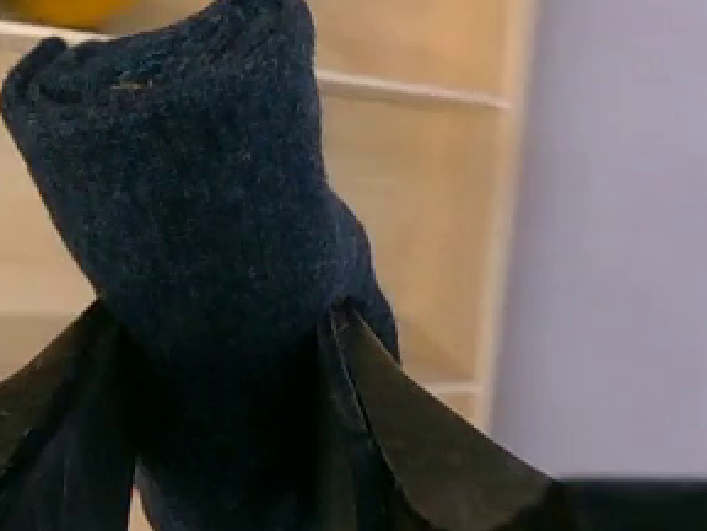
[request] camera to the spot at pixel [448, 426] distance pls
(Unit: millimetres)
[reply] 92
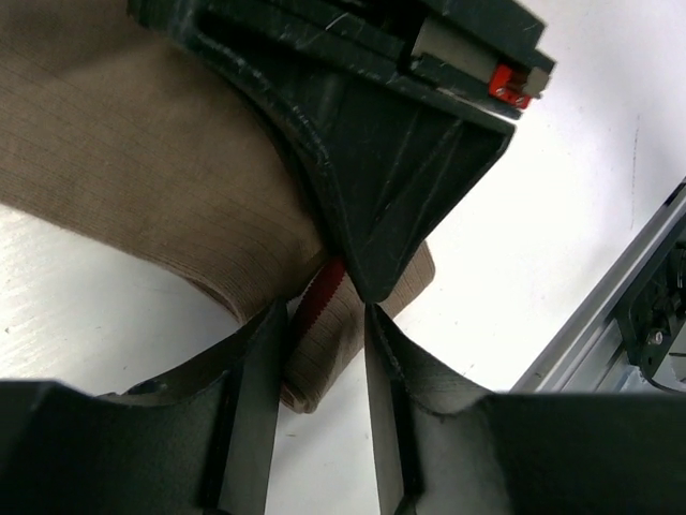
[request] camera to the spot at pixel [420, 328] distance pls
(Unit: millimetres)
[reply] 212
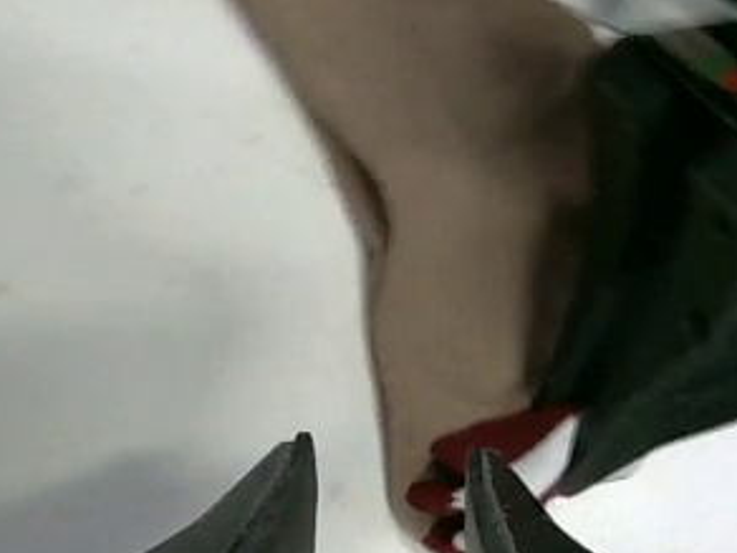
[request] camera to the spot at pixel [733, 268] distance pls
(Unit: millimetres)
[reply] 196
